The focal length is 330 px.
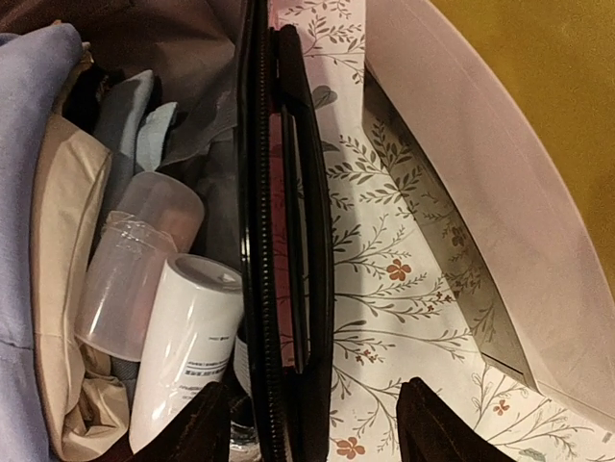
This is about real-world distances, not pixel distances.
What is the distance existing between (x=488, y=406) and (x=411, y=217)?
14.5cm

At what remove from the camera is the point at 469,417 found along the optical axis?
0.596 ft

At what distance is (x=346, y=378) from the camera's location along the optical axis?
0.20 metres

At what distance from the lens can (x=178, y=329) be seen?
0.13 m

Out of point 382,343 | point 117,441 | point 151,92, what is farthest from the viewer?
point 151,92

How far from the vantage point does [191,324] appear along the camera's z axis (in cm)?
12.9

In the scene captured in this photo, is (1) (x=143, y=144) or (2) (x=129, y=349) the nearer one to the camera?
(2) (x=129, y=349)

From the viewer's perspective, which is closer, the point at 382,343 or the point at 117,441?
the point at 117,441

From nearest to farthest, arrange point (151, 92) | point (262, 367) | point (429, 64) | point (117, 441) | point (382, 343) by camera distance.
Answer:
point (262, 367) → point (429, 64) → point (117, 441) → point (382, 343) → point (151, 92)

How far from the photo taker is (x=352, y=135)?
0.22 metres

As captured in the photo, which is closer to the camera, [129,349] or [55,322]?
[55,322]

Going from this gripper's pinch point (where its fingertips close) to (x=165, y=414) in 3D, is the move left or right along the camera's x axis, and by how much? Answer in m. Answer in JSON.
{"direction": "left", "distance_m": 0.068}

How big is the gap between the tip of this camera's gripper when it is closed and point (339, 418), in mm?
123

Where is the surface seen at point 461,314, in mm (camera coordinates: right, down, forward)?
(100, 55, 194)

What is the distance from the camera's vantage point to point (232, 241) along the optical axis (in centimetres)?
17.1

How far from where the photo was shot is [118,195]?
0.582 feet

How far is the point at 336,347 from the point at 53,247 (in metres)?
0.17

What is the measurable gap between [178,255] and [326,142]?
126 mm

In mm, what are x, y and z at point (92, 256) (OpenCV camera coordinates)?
(-119, 15, 153)

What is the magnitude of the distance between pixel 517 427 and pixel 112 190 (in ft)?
1.05

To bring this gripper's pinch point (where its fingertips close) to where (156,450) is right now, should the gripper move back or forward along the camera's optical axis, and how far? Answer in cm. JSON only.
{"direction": "back", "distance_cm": 3.8}

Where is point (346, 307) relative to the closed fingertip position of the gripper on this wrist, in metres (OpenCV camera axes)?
(0.022, -0.003, 0.109)

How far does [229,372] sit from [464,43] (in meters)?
0.15

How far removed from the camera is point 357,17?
0.774ft

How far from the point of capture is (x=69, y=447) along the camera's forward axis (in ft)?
0.33

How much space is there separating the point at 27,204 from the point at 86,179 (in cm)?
3.8

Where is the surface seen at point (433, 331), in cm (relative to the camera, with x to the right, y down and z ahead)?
(8.1, 6.6, 19.5)
